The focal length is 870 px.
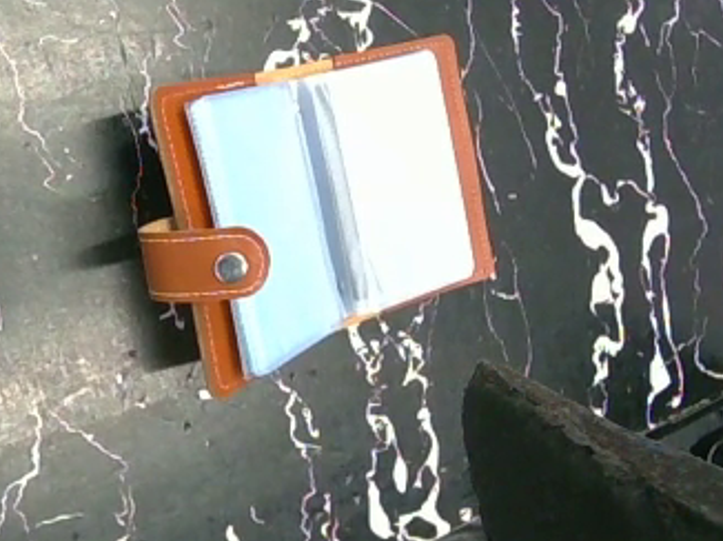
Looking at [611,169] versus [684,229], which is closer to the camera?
[611,169]

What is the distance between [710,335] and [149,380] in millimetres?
313

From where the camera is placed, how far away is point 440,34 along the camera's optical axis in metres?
0.373

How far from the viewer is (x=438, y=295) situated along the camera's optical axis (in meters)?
0.379

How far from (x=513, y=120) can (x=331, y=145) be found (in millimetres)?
106

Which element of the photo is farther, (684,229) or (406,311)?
(684,229)

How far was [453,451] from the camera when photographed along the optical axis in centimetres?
38.9

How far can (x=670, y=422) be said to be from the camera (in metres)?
0.473

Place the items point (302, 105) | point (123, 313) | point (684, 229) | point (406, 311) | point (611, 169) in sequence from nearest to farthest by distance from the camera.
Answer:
point (123, 313)
point (302, 105)
point (406, 311)
point (611, 169)
point (684, 229)

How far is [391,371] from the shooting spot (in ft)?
1.204

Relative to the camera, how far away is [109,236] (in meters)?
0.292

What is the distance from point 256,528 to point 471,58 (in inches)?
8.44

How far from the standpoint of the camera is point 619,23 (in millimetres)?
436

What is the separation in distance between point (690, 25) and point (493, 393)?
386 mm

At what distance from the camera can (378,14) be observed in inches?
13.95

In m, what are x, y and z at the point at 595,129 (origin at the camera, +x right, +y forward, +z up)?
(0.108, 0.429, 0.066)

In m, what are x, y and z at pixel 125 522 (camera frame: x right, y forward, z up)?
(-0.084, 0.301, -0.090)

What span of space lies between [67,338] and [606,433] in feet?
0.712

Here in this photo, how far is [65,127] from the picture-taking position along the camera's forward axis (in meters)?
0.282

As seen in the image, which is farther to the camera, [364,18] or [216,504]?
[364,18]

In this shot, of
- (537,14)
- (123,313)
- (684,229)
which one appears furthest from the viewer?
(684,229)

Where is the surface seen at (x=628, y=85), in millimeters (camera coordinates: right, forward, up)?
(126, 441, 89)

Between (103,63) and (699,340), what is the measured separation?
341 mm
